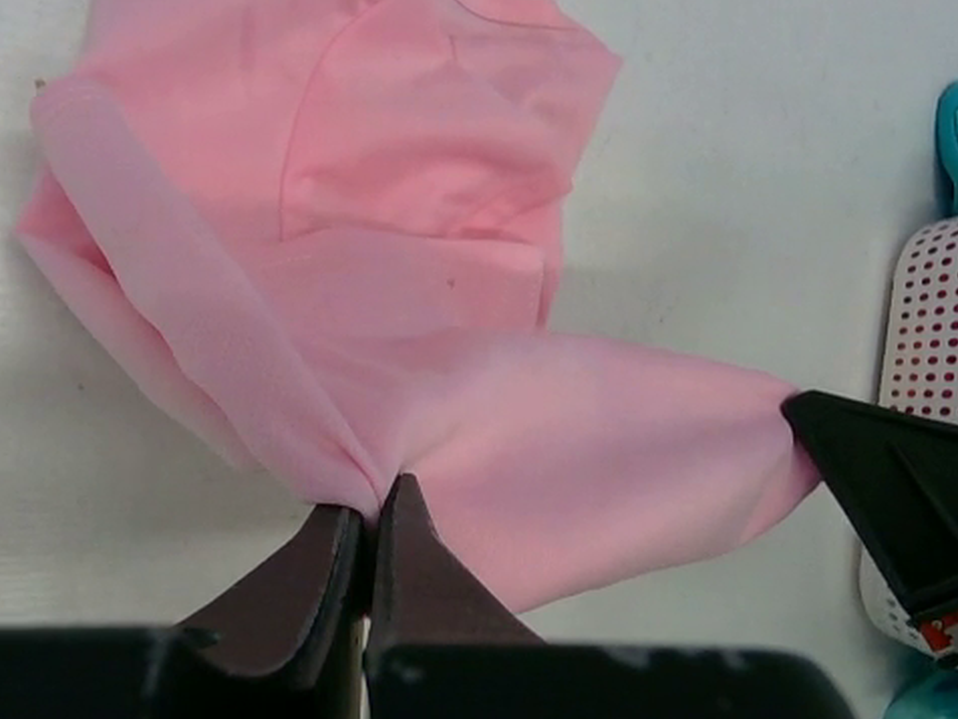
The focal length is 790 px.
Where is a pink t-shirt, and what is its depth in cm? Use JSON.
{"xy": [377, 186], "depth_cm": 33.1}
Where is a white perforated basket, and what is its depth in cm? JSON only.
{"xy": [942, 307], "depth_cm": 52.7}
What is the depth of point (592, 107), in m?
0.398
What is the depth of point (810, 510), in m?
0.535
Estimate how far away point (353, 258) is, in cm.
32.2
